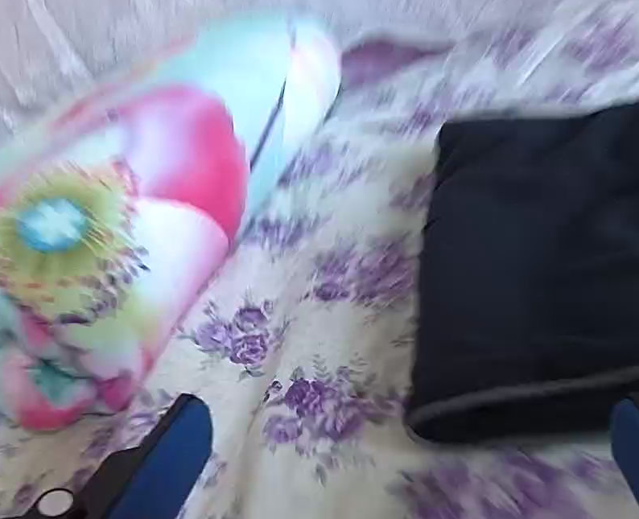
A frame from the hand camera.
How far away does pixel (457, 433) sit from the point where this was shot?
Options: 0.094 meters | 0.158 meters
0.158 meters
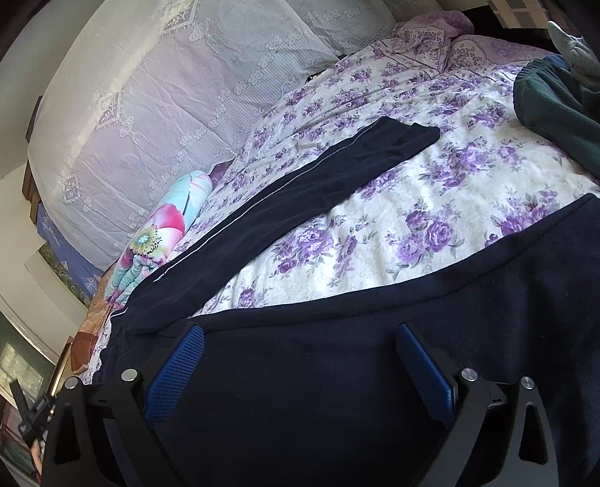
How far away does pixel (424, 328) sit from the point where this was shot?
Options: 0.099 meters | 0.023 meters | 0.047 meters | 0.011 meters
0.099 meters
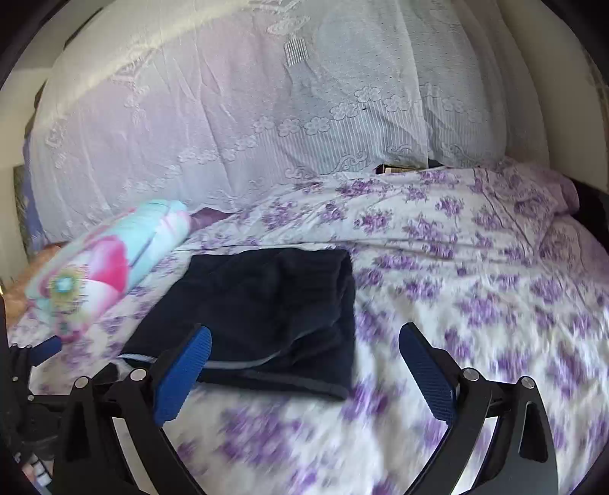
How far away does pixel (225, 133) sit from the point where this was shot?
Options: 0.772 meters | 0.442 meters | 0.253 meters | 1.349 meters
0.442 meters
